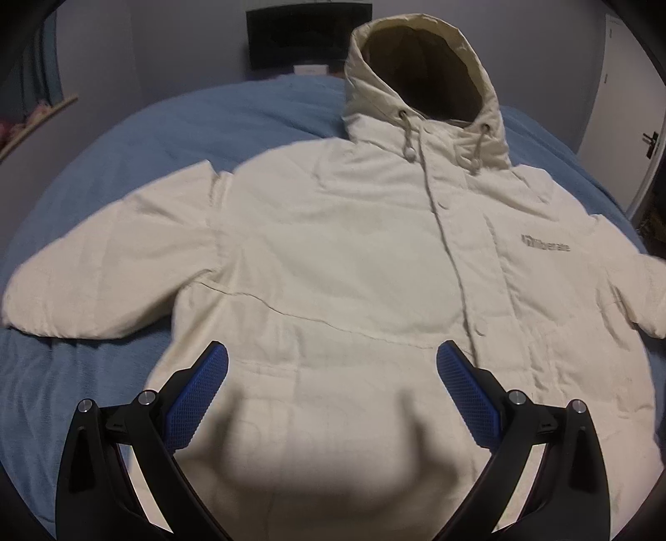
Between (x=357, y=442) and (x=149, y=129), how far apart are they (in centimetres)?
78.3

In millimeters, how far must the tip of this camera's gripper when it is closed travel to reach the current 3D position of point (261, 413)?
69

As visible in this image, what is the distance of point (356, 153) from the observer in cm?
29.6

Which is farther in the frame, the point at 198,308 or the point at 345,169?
the point at 345,169

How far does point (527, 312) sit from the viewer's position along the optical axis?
0.193 m

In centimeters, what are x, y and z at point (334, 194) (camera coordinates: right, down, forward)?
(0.1, -8.3, 26.6)

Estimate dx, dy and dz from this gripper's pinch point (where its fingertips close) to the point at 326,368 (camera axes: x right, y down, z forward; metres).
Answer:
(-0.004, 0.028, 0.031)

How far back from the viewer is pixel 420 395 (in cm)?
15.0

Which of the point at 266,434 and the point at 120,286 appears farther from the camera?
the point at 120,286

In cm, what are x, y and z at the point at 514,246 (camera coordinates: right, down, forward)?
(20.3, -3.0, 23.6)

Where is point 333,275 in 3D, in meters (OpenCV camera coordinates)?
(0.000, 0.002, 0.212)

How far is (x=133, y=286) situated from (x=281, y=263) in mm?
139

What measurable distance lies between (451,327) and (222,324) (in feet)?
0.582

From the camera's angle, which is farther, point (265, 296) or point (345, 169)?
point (345, 169)

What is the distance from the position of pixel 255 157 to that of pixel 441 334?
30.7 cm

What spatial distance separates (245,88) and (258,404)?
0.865 m

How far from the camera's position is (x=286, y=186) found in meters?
0.273

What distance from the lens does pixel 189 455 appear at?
111 mm

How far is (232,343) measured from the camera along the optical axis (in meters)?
0.165

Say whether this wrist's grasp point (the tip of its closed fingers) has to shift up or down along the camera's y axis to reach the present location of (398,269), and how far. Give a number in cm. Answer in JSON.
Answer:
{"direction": "up", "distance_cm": 3.8}

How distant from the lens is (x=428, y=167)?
0.289 metres

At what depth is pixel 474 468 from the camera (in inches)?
4.33

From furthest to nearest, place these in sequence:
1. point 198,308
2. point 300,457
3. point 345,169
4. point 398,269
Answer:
1. point 345,169
2. point 398,269
3. point 198,308
4. point 300,457

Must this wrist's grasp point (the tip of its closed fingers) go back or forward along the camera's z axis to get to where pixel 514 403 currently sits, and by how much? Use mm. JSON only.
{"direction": "back", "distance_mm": 71}

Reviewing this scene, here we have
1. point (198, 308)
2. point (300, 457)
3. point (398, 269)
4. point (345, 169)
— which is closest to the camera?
point (300, 457)

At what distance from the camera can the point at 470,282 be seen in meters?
0.215

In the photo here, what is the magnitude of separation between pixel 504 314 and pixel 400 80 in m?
0.441
